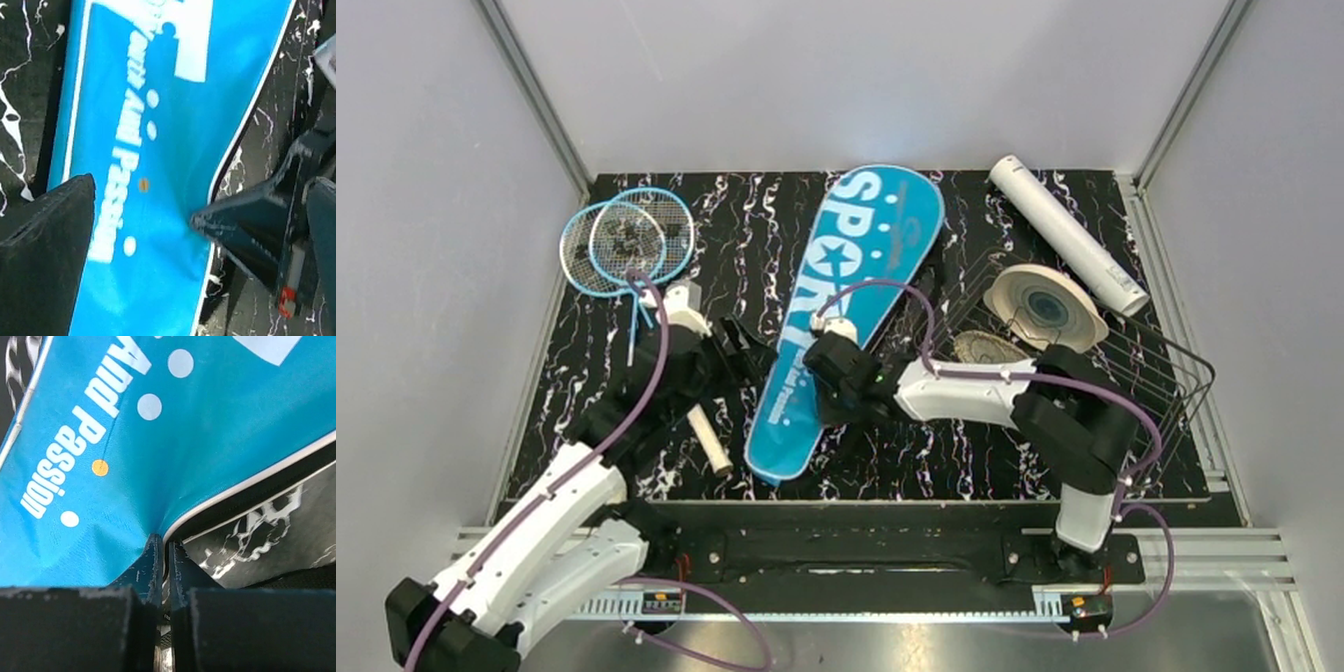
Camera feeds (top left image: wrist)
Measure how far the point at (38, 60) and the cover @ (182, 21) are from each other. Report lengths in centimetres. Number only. 10.5
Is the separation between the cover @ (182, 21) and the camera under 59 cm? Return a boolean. True
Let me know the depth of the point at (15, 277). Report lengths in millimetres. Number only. 94
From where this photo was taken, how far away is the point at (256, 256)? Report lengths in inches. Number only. 11.1
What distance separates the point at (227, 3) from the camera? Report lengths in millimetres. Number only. 340
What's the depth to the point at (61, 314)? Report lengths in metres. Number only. 0.124
